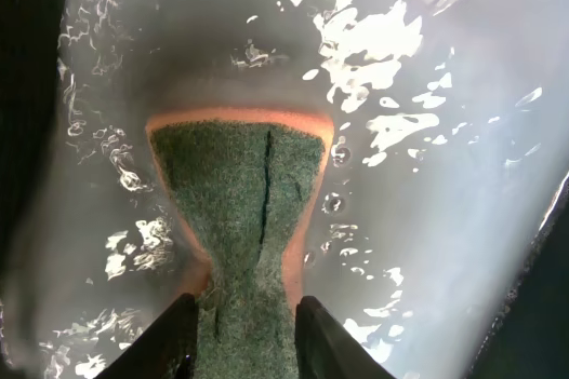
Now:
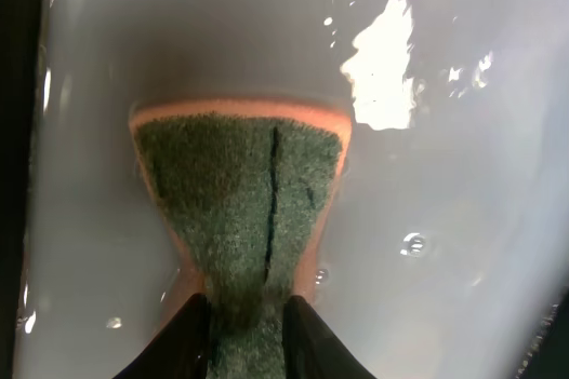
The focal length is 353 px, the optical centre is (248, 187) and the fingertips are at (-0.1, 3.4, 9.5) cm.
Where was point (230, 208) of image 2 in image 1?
[232, 199]
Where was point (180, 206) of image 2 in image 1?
[189, 198]
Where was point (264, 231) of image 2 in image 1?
[259, 218]
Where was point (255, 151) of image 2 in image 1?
[252, 151]
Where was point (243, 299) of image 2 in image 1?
[242, 275]
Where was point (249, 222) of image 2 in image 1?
[247, 211]
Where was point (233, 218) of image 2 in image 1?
[233, 207]
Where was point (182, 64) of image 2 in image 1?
[190, 71]
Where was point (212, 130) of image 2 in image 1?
[216, 133]
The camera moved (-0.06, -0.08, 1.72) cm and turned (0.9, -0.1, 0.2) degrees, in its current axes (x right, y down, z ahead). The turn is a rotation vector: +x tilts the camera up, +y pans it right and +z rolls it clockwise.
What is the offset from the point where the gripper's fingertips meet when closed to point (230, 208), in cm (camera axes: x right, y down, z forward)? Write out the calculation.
In image 1: (232, 199)
Lens distortion: small
With the camera's turn undone = (232, 199) rotated by (-0.9, 0.1, -0.2) degrees = (233, 205)
Disparity in x = 233 − 230 = 3 px, too small to triangulate
Depth by eye ≈ 9.0 cm
Right of the camera = (x − centre x) × depth / focal length = (230 − 248) × 9.0 / 353 = -0.5 cm
Down from the camera = (y − centre y) × depth / focal length = (208 − 187) × 9.0 / 353 = 0.5 cm
Offset = (right, down, depth) − fingertips = (-0.5, 0.5, 9.0) − (-0.1, 3.4, 9.5) = (-0.4, -2.9, -0.5) cm
Between the fingers? no
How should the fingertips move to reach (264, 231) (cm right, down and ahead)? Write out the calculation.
In image 1: (259, 218)
Lens distortion: small
With the camera's turn undone = (259, 218) rotated by (-0.9, 0.1, -0.2) degrees = (260, 224)
Disparity in y = 224 − 231 = -7 px, too small to triangulate
Depth by eye ≈ 9.2 cm
Right of the camera = (x − centre x) × depth / focal length = (264 − 248) × 9.2 / 353 = 0.4 cm
Down from the camera = (y − centre y) × depth / focal length = (231 − 187) × 9.2 / 353 = 1.1 cm
Offset = (right, down, depth) − fingertips = (0.4, 1.1, 9.2) − (-0.1, 3.4, 9.5) = (0.5, -2.3, -0.3) cm
Between the fingers? no
